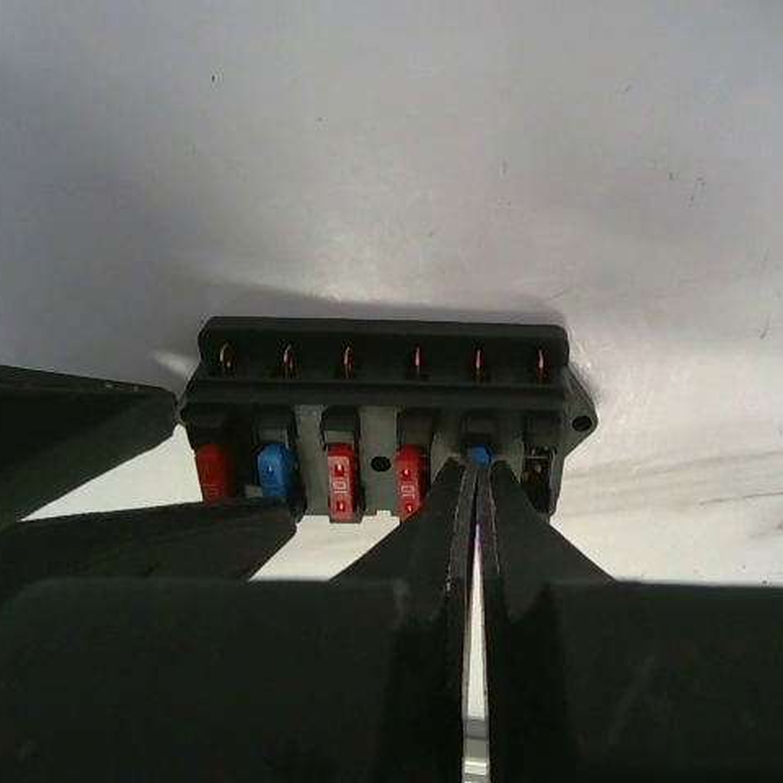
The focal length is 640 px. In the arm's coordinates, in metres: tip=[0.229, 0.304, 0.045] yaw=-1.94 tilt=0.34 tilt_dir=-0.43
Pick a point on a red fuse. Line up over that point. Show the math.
Red fuse: pixel (341, 455)
Spot straight below the gripper: (465, 453)
Gap right in the picture ≈ -0.028 m
Gap up in the picture ≈ 0.005 m
Picture right, in the arm's axes = (cos(yaw), sin(yaw)) = (cos(-1.94), sin(-1.94)) = (-0.361, -0.933)
Picture up, in the arm's axes = (-sin(yaw), cos(yaw)) = (0.933, -0.361)
Move = gap right × picture right + gap up × picture up = -0.028 × (-0.361, -0.933) + 0.005 × (0.933, -0.361) = (0.015, 0.024) m
Target = tip + move = (0.229, 0.304) + (0.015, 0.024) = (0.244, 0.328) m
Length of the move = √(0.015² + 0.024²) = 0.028 m
Already lined up (within 0.02 m)? 0.028 ≥ 0.02, so no
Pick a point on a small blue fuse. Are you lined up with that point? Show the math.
Small blue fuse: pixel (276, 464)
Spot straight below the gripper: (465, 453)
Gap right in the picture ≈ -0.042 m
Gap up in the picture ≈ 0.004 m
Picture right, in the arm's axes = (cos(yaw), sin(yaw)) = (cos(-1.94), sin(-1.94)) = (-0.361, -0.933)
Picture up, in the arm's axes = (-sin(yaw), cos(yaw)) = (0.933, -0.361)
Move = gap right × picture right + gap up × picture up = -0.042 × (-0.361, -0.933) + 0.004 × (0.933, -0.361) = (0.019, 0.038) m
Target = tip + move = (0.229, 0.304) + (0.019, 0.038) = (0.248, 0.342) m
Length of the move = √(0.019² + 0.038²) = 0.042 m
Lined up (within 0.02 m)? 0.042 ≥ 0.02, so no
